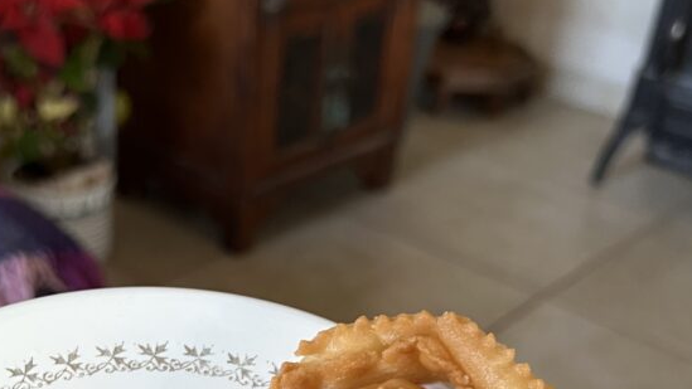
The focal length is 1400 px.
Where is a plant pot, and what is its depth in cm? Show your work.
Location: (73, 202)
Edges: (8, 165), (114, 223)
Apparent span = sqrt((114 - 8)^2 + (223 - 165)^2) = 121 px
Physical span: about 18.4 cm
Depth = focal length * physical span / apparent span = 1400 * 18.4 / 121 = 212.9 cm
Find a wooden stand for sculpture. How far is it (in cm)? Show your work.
Location: (482, 72)
Edges: (427, 71), (537, 73)
Apparent span = sqrt((537 - 427)^2 + (73 - 71)^2) = 110 px
Physical span: about 22.4 cm
Depth = focal length * physical span / apparent span = 1400 * 22.4 / 110 = 285.1 cm
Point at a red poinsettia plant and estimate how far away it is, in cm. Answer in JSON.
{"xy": [39, 19], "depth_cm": 191.2}
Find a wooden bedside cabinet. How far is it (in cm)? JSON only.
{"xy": [274, 27], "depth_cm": 213.3}
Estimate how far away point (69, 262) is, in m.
1.457
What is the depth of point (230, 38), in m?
2.138
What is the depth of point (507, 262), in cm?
234.1
